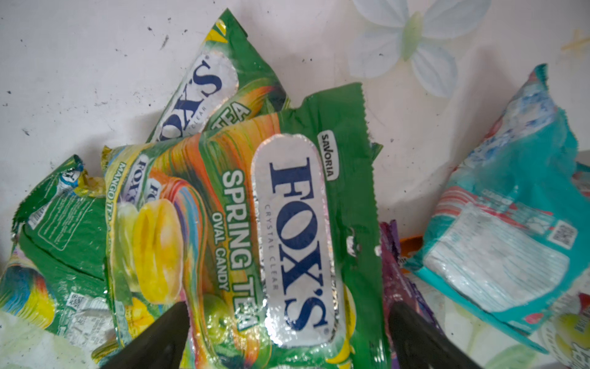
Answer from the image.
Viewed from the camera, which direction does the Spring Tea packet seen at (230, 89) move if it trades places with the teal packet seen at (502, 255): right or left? right
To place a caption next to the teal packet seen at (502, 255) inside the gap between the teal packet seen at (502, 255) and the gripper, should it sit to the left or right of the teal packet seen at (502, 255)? left
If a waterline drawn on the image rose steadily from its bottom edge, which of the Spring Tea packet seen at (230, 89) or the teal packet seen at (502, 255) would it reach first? the teal packet
